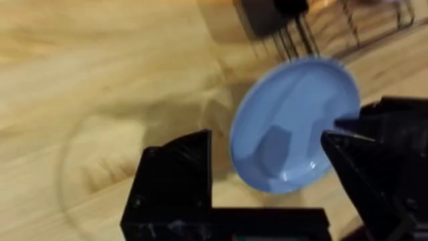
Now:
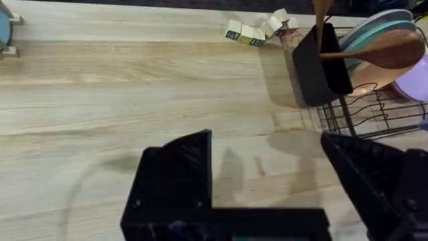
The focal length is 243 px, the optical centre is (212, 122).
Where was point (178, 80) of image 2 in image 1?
[84, 43]
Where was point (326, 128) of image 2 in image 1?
[287, 62]
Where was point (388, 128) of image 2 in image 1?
[358, 42]
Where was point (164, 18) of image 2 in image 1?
out of view
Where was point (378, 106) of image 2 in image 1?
[346, 17]
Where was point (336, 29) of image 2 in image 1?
out of view
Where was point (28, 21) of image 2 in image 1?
out of view
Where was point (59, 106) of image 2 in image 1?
out of view
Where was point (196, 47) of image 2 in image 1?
out of view
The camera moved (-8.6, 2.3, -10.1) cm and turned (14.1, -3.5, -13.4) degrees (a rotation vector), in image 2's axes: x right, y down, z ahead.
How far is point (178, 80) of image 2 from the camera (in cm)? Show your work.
Same point in image 1: (84, 43)
Lens distortion: small
With the camera's turn undone = (84, 43) rotated by (-14.1, 3.5, 13.4) degrees = (122, 83)
Parallax in x = 122 - 178 = -56 px
Pixels from centre = 122 - 212 = -90 px
Depth = (focal length * move right - pixels from centre * move ahead) / parallax = (243 * (-8.6) - (-90) * (-10.1)) / (-56) = (-2089.8 - 909) / (-56) = -2998.8 / (-56) = 53.6 cm
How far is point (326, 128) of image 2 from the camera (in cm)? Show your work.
Same point in image 1: (287, 62)
Lens distortion: small
With the camera's turn undone = (287, 62) rotated by (-14.1, 3.5, 13.4) degrees = (307, 142)
Parallax in x = 307 - 326 = -19 px
Pixels from centre = 307 - 212 = 95 px
Depth = (focal length * move right - pixels from centre * move ahead) / parallax = (243 * (-8.6) - 95 * (-10.1)) / (-19) = (-2089.8 - (-959.5)) / (-19) = -1130.3 / (-19) = 59.5 cm
